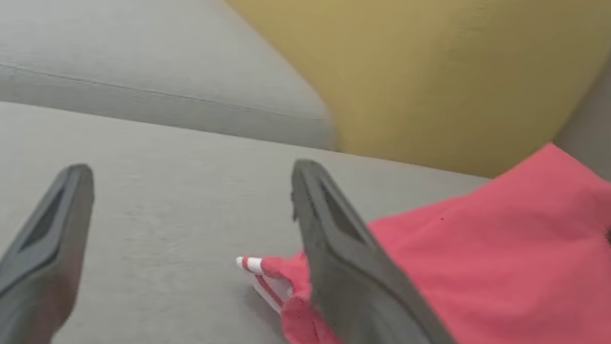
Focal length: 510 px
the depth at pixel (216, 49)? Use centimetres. Looks like 72 cm.
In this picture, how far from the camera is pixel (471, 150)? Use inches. The depth is 32 in.
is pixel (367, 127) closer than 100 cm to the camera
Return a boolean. True
